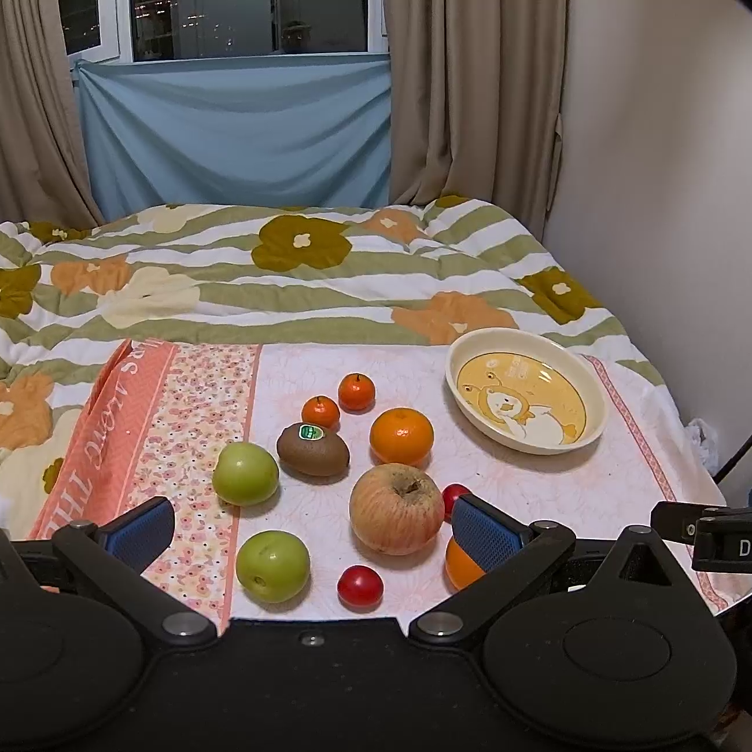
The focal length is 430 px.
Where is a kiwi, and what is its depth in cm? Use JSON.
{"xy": [312, 450], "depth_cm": 37.1}
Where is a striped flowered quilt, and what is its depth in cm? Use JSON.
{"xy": [45, 301], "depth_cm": 92.7}
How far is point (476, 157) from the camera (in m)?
1.191
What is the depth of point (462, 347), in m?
0.485
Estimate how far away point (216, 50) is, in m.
1.136
